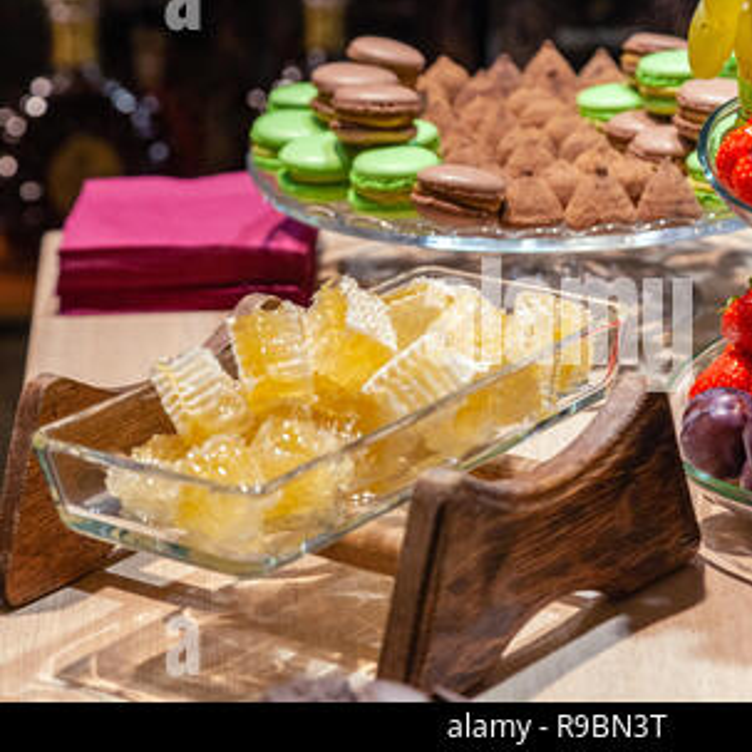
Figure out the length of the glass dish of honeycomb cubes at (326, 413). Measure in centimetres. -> 25.5
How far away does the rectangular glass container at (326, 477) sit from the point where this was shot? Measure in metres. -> 1.141
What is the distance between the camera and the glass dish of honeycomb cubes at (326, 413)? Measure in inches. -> 47.2
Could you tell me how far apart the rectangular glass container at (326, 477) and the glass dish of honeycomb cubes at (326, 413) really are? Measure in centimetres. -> 6.3
